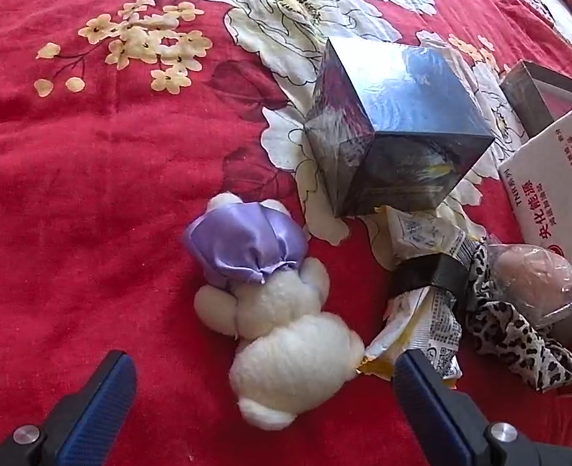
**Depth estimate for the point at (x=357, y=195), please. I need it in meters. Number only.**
0.197

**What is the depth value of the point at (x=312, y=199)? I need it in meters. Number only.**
0.210

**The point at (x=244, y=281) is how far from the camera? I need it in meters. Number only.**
0.147

